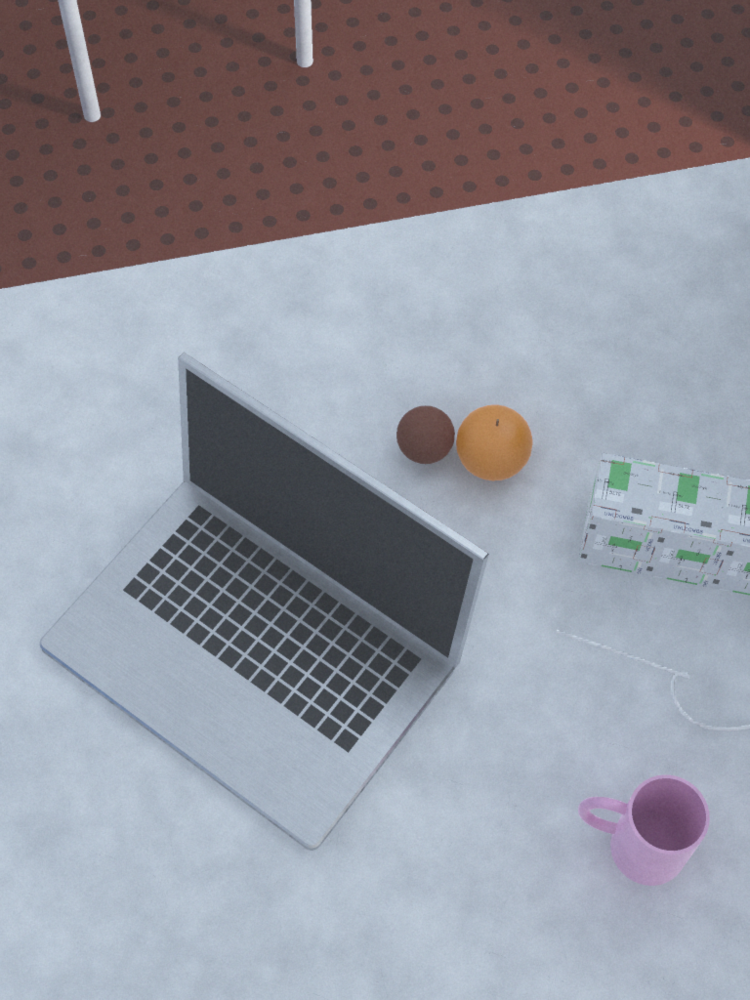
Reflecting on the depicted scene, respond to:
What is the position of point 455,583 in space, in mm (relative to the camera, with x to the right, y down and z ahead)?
(68, 70, 1361)

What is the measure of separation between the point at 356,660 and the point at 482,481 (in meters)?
0.227

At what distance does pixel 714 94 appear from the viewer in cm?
278.1

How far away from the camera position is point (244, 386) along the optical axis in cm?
161.9

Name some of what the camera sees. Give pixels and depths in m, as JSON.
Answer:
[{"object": "laptop", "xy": [274, 613], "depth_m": 1.492}, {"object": "mug", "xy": [658, 821], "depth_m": 1.415}]

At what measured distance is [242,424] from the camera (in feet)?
4.598

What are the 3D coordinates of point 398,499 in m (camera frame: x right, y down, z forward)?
(0.020, 0.000, 1.331)

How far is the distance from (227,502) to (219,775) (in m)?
0.263

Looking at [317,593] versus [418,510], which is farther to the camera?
[317,593]

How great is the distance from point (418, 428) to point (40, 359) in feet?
1.306

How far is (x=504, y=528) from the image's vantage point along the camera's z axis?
5.083 ft

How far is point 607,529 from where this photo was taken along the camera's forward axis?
4.800 feet

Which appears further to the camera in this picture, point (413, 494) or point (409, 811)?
point (413, 494)

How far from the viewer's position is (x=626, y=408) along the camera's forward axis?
1612mm

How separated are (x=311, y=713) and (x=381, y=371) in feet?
1.227

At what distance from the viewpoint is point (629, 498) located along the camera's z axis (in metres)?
1.455

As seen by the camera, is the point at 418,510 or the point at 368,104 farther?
the point at 368,104

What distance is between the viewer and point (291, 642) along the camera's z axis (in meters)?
1.480
